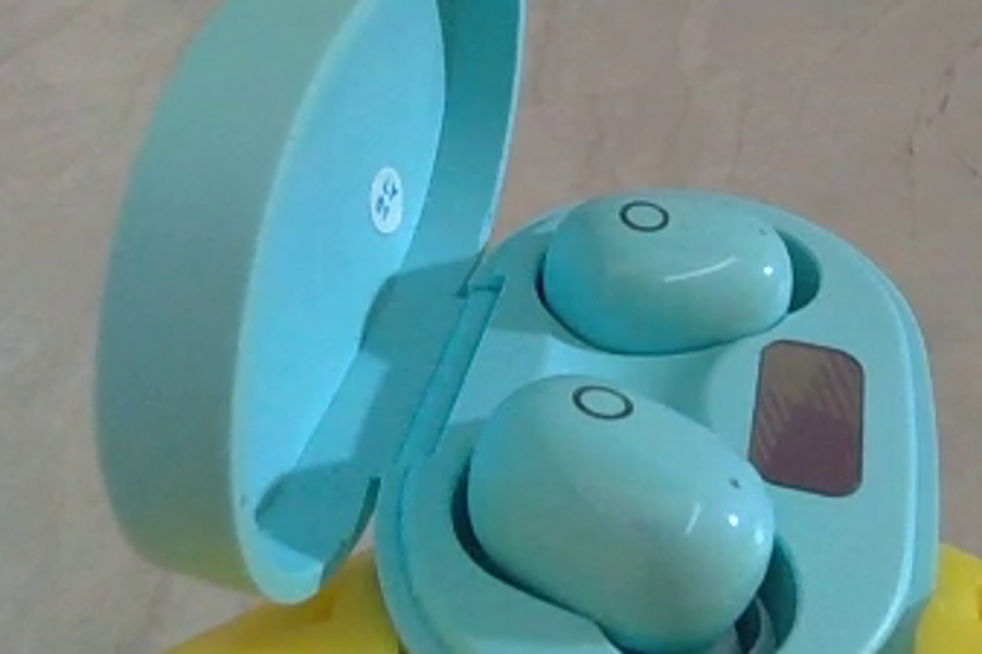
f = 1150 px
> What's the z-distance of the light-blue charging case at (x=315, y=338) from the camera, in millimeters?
86 mm, roughly.
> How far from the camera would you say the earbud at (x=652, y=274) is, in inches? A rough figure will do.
4 in, roughly.
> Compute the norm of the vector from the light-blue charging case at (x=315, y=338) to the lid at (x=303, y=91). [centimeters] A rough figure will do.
Roughly 3 cm.
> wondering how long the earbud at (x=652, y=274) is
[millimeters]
around 21 mm
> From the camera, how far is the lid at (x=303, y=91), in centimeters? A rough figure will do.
6 cm or so.
